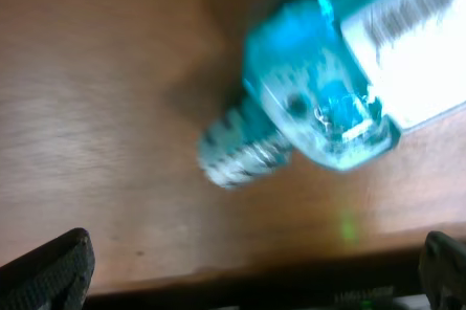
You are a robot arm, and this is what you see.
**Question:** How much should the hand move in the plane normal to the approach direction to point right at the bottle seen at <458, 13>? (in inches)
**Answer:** Move the gripper 2.4in right and 2.3in up.

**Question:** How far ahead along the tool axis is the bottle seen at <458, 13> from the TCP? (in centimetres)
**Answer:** Around 3.4cm forward.

